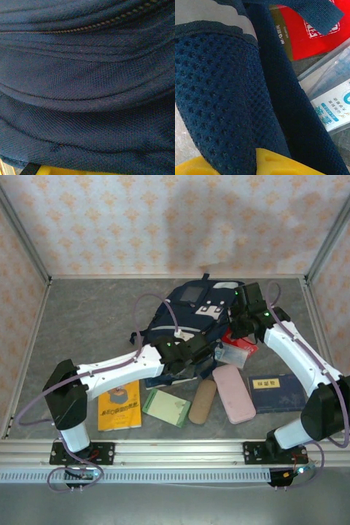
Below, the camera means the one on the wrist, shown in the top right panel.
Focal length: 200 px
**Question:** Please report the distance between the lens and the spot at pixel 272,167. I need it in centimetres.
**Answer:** Depth: 7.3 cm.

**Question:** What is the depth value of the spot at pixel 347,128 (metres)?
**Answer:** 0.256 m.

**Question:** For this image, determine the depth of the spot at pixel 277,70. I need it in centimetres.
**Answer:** It's roughly 19.9 cm from the lens.

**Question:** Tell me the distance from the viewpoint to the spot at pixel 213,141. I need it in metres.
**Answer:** Roughly 0.064 m.

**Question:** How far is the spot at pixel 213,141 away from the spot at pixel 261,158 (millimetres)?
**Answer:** About 24 mm apart.

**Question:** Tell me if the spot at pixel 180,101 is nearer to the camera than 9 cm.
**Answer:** Yes.

